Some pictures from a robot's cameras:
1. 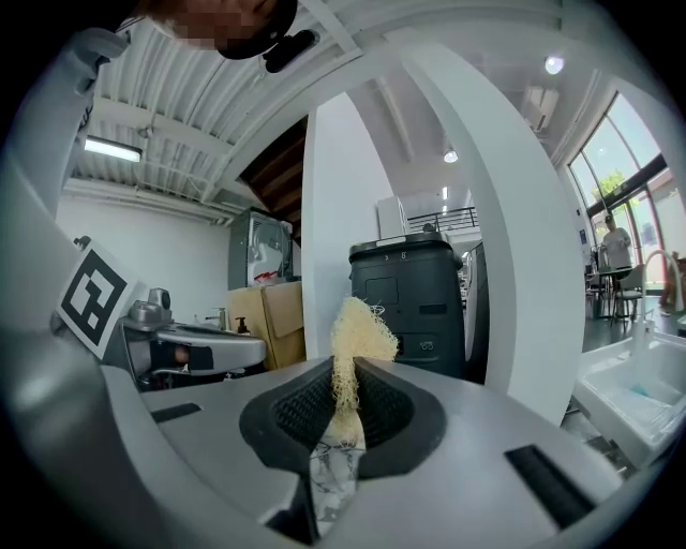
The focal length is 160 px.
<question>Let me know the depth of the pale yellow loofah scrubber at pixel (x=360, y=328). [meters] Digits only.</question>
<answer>0.1</answer>
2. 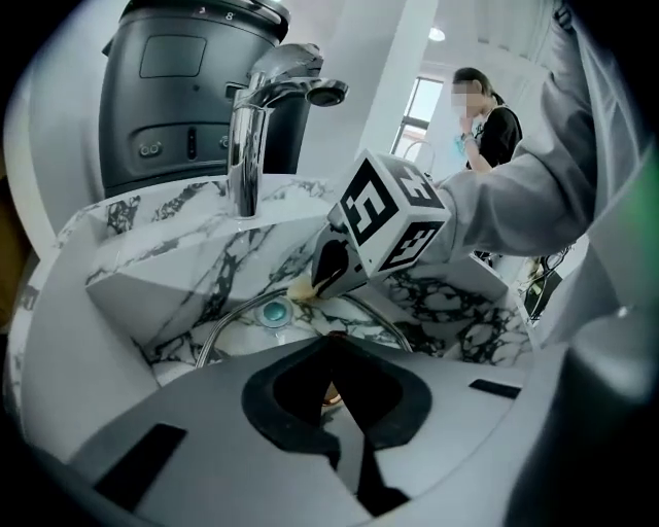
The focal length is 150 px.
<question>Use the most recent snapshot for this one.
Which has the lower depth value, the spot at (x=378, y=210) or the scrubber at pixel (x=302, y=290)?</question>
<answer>spot at (x=378, y=210)</answer>
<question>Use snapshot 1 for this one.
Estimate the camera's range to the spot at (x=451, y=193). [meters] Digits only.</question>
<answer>4.5</answer>
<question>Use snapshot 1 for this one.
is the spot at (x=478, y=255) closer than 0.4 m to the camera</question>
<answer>no</answer>
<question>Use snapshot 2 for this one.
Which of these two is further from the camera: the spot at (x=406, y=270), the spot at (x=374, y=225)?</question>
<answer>spot at (x=406, y=270)</answer>
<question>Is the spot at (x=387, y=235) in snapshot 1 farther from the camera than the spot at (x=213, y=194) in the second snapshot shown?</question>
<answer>yes</answer>
